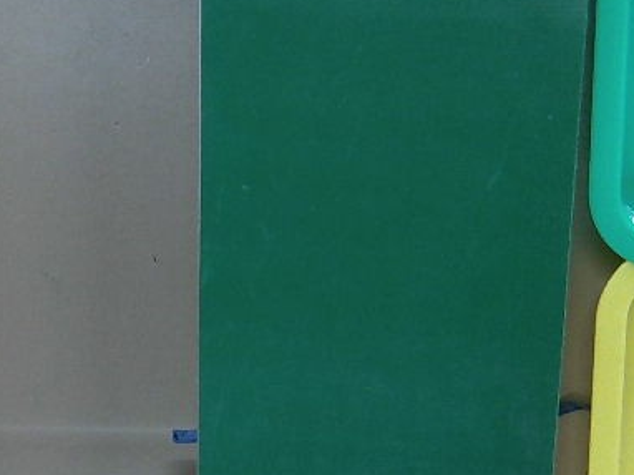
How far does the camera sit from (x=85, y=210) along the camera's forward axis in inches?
14.72

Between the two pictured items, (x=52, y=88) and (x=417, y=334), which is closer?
(x=417, y=334)

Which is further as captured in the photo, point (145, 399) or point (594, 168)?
point (145, 399)

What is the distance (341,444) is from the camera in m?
0.315

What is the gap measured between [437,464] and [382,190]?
0.116m

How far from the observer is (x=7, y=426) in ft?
1.259

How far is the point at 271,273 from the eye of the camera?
1.006ft

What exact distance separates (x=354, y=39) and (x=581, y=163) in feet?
0.426

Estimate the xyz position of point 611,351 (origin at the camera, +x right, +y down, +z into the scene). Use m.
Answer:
(0.136, 0.053, 0.357)

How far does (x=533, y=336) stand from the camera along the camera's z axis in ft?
1.025

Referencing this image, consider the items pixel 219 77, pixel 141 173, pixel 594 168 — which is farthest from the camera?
pixel 141 173

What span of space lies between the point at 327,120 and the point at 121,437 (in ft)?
0.655

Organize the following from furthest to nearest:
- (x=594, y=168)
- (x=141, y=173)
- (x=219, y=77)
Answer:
1. (x=141, y=173)
2. (x=594, y=168)
3. (x=219, y=77)

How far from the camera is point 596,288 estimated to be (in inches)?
14.94

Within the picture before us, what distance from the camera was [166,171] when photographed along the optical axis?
0.373 meters

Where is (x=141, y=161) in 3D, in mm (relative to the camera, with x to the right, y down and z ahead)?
(-85, -37, 372)

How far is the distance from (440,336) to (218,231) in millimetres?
99

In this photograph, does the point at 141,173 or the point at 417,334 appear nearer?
the point at 417,334

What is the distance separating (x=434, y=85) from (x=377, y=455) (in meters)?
0.151

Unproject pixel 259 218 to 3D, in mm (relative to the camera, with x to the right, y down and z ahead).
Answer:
(-23, -7, 304)

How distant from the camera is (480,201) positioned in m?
0.307

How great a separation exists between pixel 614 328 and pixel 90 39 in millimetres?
280

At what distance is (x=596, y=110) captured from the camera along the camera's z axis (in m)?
0.347
